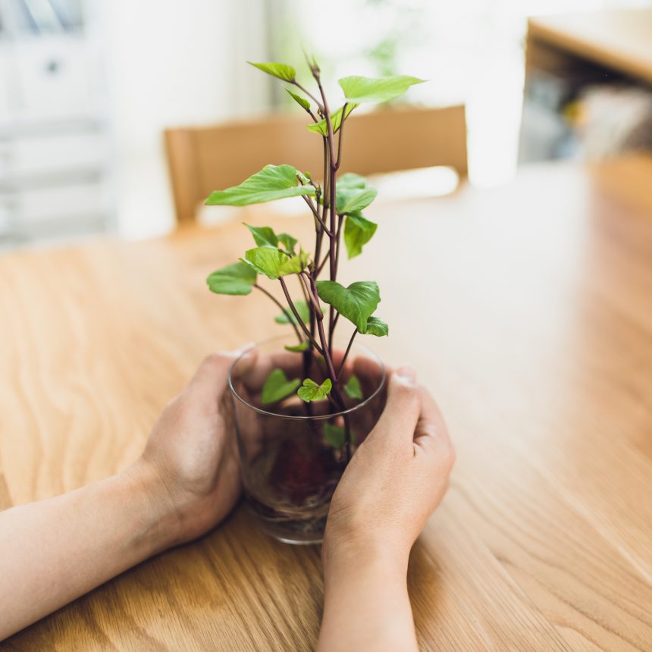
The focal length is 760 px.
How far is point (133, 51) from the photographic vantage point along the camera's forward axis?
287cm

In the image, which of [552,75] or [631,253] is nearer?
[631,253]

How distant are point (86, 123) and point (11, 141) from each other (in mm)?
257

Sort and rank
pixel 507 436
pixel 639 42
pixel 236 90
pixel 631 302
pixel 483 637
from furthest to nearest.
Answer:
pixel 236 90 → pixel 639 42 → pixel 631 302 → pixel 507 436 → pixel 483 637

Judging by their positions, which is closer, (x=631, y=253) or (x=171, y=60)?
(x=631, y=253)

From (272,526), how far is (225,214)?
2.67m

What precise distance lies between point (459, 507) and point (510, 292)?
0.43 metres

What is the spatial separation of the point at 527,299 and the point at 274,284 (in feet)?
1.13

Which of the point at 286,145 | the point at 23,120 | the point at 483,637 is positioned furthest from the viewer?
the point at 23,120

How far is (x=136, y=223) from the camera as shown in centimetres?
328

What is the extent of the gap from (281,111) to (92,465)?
2677 mm

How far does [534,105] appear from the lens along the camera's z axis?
2.20 meters

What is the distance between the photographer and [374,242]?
1168mm

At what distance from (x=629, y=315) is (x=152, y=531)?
2.18ft

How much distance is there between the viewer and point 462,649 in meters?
0.56

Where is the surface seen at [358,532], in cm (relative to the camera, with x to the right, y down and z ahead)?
(2, 16, 57)

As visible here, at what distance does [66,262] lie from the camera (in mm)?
1136

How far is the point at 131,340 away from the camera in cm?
95

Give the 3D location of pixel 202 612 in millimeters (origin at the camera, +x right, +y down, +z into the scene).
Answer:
(-97, 226, 598)

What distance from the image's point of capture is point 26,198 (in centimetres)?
272

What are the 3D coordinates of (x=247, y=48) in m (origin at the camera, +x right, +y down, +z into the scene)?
(-0.31, -1.11, 3.04)

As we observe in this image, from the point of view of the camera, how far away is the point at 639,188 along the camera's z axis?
1.31m

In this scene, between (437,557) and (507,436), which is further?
(507,436)
